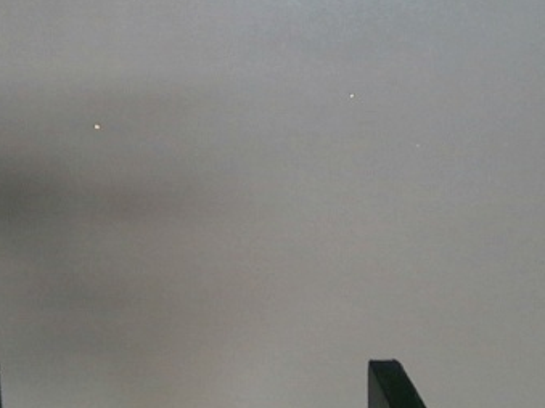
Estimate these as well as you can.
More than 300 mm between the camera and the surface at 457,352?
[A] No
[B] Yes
[B] Yes
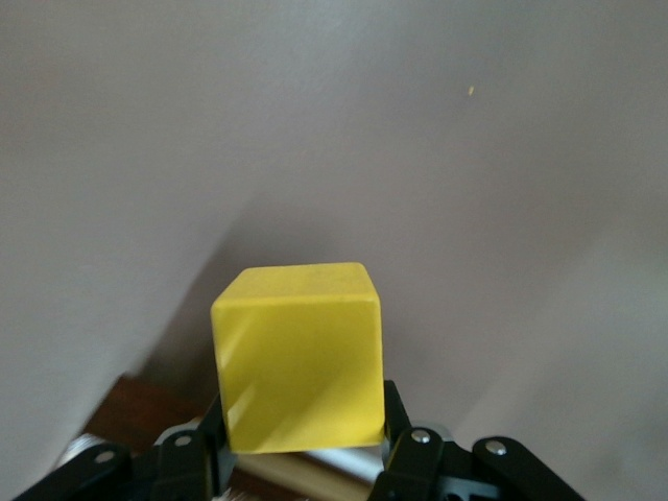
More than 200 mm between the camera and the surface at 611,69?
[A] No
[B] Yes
[B] Yes
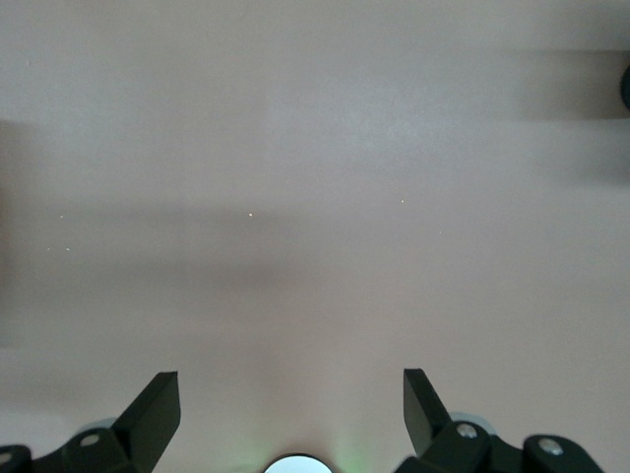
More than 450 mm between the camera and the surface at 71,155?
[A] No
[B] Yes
[B] Yes
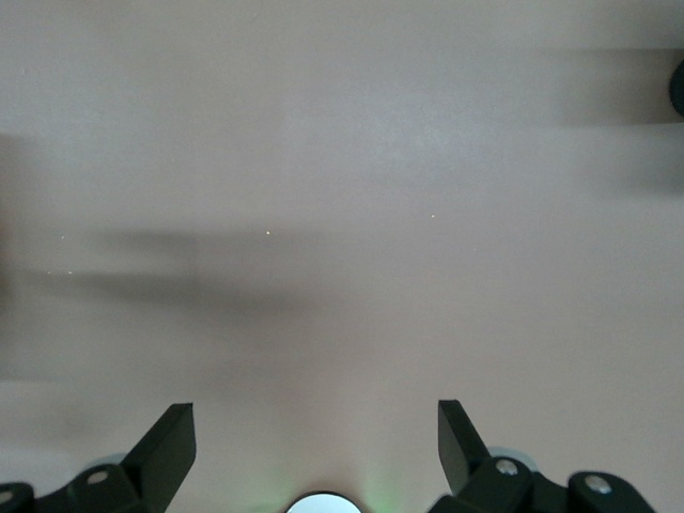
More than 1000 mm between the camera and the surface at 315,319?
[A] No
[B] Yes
[A] No
